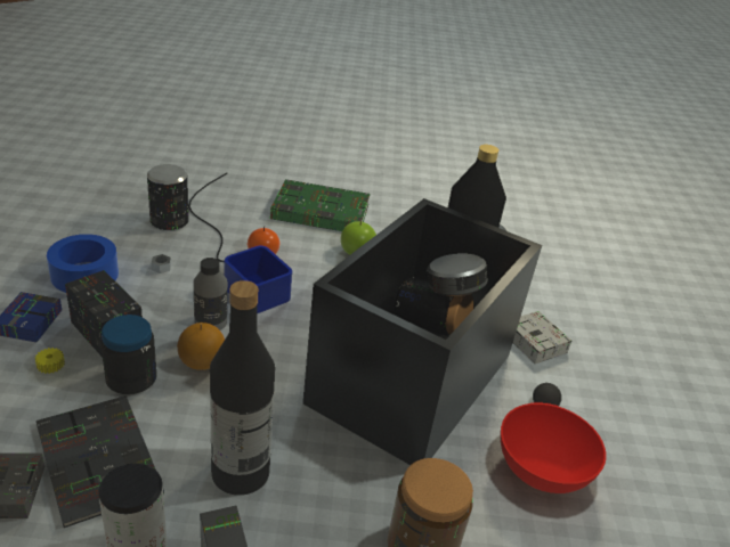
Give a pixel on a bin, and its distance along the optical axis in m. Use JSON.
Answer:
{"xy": [259, 270], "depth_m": 1.306}

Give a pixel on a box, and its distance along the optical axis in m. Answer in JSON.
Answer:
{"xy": [27, 317], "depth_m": 1.111}

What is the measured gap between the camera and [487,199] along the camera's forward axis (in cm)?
112.4

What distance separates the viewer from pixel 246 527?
2.910 feet

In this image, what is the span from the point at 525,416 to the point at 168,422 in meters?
0.50

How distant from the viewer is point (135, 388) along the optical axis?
1.03 m

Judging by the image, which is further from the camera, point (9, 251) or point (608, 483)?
point (9, 251)

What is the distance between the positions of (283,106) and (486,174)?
0.96m

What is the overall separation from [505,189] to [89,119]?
1010mm

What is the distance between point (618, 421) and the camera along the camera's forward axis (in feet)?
3.65

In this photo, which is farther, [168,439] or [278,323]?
[278,323]

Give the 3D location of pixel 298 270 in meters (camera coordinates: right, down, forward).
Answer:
(-0.123, -0.005, 1.334)

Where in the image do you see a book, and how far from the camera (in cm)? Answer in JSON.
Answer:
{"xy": [89, 454], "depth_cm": 93.6}

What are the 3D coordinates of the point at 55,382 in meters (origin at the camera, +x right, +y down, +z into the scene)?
(-0.448, 0.158, 1.043)

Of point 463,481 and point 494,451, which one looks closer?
point 463,481

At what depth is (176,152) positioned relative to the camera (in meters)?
1.66

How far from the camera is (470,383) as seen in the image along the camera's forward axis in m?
1.03

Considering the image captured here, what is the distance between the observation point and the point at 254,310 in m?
0.79

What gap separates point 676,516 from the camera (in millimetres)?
977

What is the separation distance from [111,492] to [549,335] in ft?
2.43
